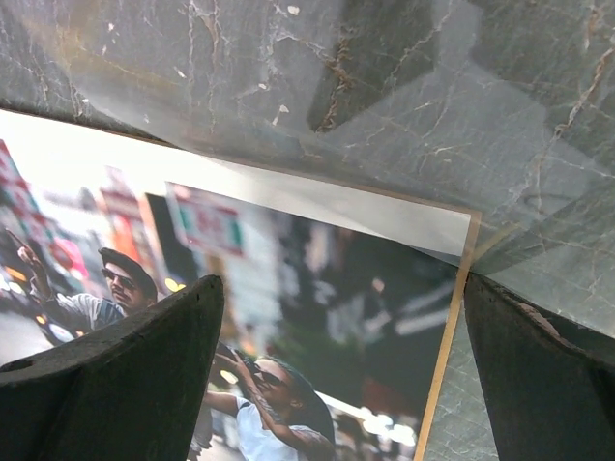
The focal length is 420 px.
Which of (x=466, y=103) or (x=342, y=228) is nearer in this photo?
(x=466, y=103)

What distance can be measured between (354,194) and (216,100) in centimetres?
6.2

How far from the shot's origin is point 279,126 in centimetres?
15.0

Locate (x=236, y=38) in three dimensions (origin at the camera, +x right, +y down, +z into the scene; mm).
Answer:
(-23, -63, 140)

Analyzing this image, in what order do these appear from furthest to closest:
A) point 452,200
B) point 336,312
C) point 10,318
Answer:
1. point 10,318
2. point 336,312
3. point 452,200

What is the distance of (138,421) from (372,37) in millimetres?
114

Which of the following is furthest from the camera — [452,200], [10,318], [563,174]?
[10,318]

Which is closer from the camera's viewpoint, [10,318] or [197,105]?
[197,105]

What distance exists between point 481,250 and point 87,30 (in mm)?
169

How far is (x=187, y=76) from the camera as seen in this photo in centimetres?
15.8

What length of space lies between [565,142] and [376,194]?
0.196 feet

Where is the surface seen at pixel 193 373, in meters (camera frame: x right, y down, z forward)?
(-0.032, 0.041, 0.123)

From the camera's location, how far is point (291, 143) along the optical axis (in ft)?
0.495

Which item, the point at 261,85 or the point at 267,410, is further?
the point at 267,410

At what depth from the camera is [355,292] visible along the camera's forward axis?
0.555 feet

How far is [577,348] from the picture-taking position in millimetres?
77

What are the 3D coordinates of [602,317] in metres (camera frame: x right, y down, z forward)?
(0.097, 0.029, 0.128)

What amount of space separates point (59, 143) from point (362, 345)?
171mm

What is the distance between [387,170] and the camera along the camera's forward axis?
13.9 cm

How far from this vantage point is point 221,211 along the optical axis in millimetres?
181

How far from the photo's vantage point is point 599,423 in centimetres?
6.5

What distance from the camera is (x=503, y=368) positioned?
0.351ft
